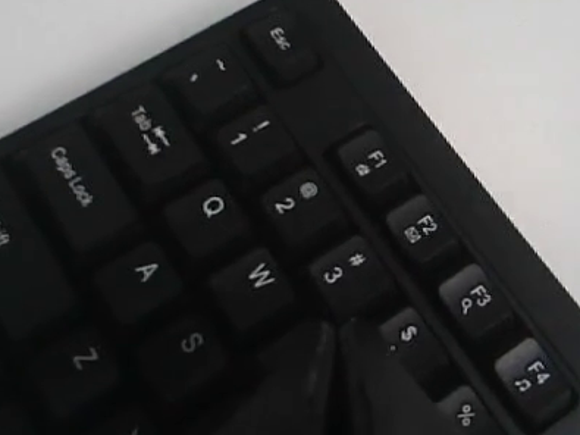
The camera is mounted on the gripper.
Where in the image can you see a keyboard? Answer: [78, 254]
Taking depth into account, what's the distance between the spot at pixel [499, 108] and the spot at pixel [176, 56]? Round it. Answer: About 3 inches.
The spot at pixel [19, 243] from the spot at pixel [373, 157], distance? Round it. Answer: About 3 inches.
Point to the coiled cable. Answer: Not found.
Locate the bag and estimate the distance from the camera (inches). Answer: Not visible.
